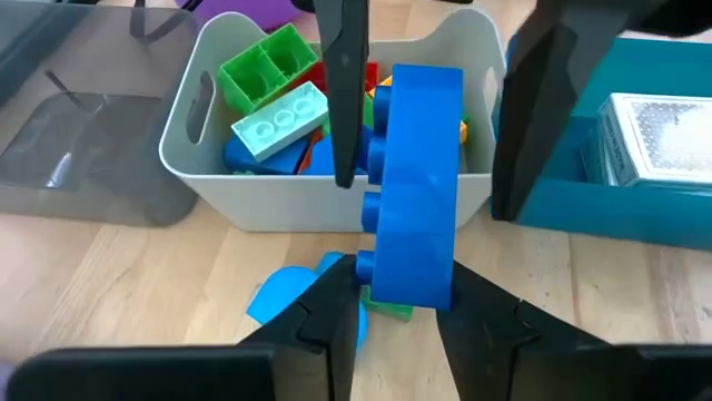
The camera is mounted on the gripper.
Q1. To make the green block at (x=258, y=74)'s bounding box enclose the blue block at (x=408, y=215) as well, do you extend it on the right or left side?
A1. right

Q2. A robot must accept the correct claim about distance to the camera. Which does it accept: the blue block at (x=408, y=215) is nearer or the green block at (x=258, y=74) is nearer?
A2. the blue block is nearer

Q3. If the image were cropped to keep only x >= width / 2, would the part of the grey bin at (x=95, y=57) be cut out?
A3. yes

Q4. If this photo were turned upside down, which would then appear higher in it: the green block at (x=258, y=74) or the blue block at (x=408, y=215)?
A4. the blue block

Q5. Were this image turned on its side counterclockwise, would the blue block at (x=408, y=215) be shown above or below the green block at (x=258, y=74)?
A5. above

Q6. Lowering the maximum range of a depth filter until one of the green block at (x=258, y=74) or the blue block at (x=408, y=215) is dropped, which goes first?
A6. the green block

